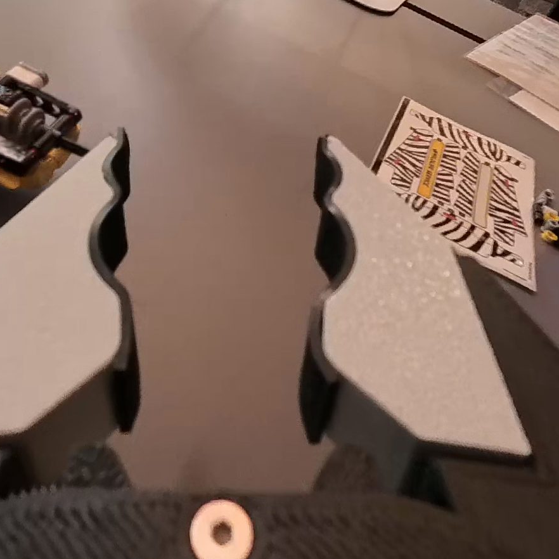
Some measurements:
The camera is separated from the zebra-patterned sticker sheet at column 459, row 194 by 0.332 m.
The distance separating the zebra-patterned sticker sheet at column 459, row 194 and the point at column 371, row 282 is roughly 0.269 m.
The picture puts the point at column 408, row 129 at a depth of 0.361 m.
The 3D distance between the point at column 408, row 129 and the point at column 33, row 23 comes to 0.264 m.
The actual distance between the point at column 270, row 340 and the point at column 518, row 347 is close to 0.143 m.
